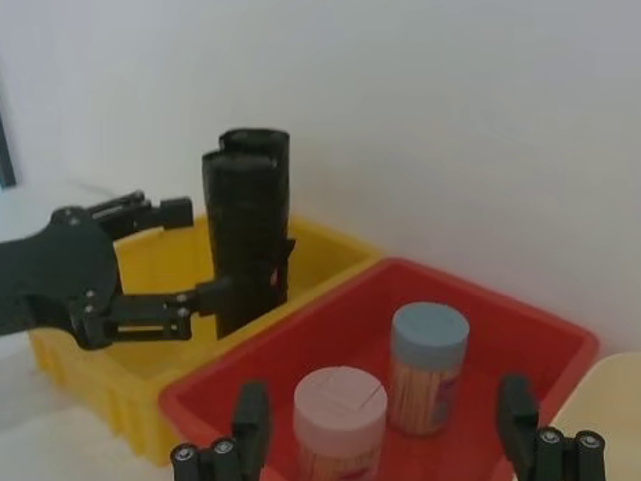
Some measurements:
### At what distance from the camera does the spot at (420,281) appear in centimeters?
~43cm

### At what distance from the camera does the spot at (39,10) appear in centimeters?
~73cm

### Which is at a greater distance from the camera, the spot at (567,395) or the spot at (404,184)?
the spot at (404,184)

